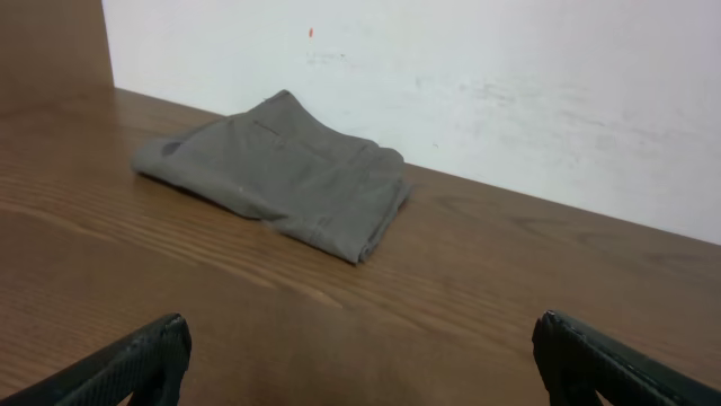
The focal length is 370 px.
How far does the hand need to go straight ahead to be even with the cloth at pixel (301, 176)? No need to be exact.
I'd say 34 cm.

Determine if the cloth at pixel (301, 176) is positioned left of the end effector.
yes

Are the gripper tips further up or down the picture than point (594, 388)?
The gripper tips are further up in the picture.

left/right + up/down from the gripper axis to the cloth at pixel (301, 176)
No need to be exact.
The gripper should go 7 cm left and 9 cm down.

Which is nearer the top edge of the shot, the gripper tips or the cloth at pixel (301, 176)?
The cloth at pixel (301, 176) is closer to the top edge than the gripper tips.

